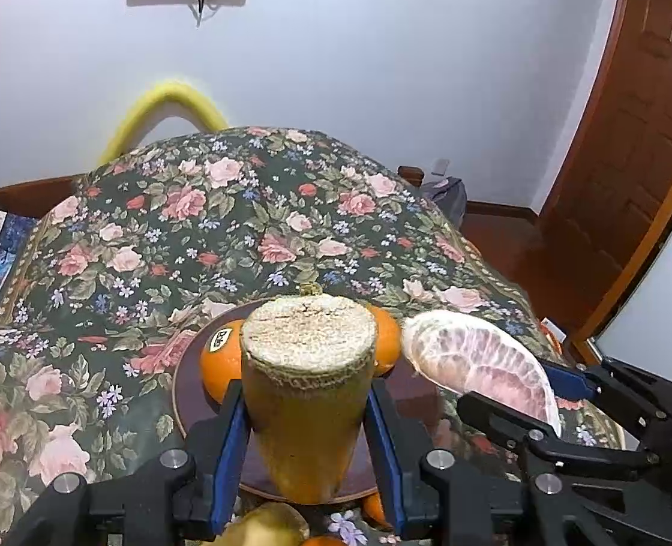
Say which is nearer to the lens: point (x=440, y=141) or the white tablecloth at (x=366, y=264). white tablecloth not visible
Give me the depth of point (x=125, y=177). 485 millimetres
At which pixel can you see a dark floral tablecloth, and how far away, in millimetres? (x=201, y=244), 421 millimetres
